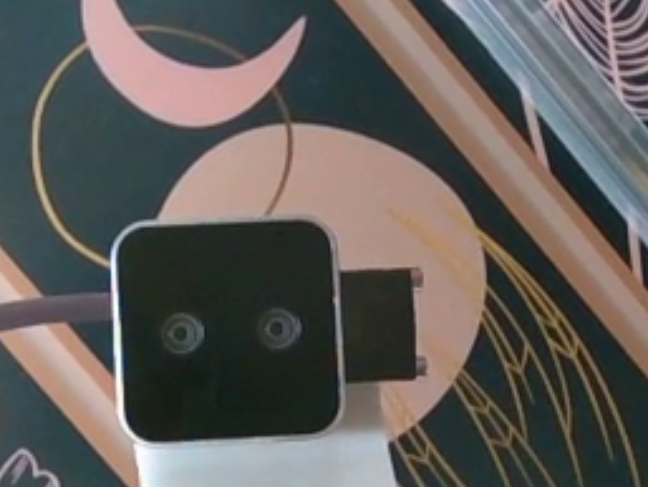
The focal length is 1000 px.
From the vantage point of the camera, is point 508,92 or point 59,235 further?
point 508,92

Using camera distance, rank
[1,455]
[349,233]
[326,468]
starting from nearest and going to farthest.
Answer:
[326,468], [1,455], [349,233]

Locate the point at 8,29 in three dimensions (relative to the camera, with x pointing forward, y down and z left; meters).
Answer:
(0.734, -0.152, 0.226)

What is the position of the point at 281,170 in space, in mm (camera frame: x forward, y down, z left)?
(750, -53, 32)

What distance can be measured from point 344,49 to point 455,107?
0.310 ft

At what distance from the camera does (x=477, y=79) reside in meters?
0.781

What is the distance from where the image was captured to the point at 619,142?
30.10 inches

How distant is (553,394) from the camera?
0.752 m

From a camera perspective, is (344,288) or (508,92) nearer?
(344,288)

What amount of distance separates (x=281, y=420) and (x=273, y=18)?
24.05 inches

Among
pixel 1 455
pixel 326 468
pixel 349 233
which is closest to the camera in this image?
pixel 326 468

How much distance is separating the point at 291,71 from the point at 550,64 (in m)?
0.195

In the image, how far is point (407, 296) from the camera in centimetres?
19.6

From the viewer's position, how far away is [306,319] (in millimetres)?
192

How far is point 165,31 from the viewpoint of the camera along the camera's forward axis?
2.467 feet

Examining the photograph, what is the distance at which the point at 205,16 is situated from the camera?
758mm

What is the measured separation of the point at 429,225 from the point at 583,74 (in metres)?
0.160

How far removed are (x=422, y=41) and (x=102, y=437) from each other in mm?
380

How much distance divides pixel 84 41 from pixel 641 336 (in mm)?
473

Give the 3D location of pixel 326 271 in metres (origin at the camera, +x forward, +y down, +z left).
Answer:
(0.194, 0.006, -0.001)

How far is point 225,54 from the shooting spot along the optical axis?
29.78 inches

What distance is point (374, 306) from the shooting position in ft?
0.641

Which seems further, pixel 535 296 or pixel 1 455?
pixel 535 296
